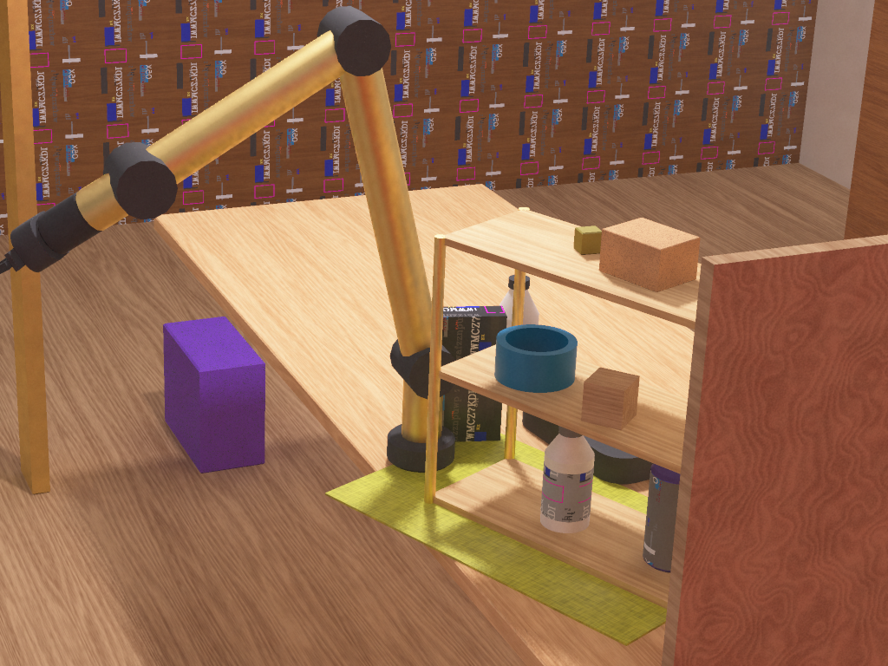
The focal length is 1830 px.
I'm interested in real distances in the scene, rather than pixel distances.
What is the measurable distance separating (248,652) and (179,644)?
0.123 metres

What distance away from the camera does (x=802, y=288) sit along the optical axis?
1.572 metres

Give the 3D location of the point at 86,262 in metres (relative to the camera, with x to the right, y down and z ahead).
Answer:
(-0.967, -0.191, 4.943)

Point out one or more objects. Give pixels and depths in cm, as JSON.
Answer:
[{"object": "box", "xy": [649, 254], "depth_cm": 200.5}, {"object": "block", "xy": [587, 240], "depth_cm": 210.8}]

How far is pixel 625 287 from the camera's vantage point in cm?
202.2

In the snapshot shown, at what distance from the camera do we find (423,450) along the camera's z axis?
2.347m

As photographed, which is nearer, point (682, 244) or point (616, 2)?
point (682, 244)

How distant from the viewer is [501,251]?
6.944 ft

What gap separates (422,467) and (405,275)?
0.862 ft

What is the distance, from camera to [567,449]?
217.4 cm

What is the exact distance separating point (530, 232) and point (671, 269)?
22.7 centimetres

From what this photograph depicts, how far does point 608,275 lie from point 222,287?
1049 mm

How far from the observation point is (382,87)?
2.164 m

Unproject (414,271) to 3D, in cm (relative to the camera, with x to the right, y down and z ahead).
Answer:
(-3.6, -7.6, 226.4)

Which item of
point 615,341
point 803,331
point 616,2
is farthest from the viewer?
point 616,2

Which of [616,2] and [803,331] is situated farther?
[616,2]

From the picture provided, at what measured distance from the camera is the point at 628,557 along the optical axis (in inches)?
84.92

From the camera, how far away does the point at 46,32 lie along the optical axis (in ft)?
16.259
